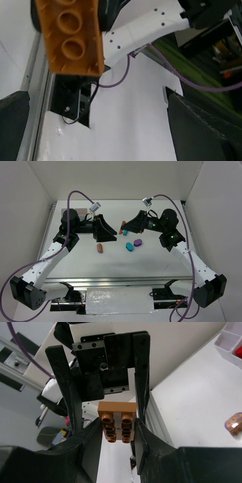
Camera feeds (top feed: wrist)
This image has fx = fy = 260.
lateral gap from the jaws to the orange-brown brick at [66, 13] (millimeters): left: 15
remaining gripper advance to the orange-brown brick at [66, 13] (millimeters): 25
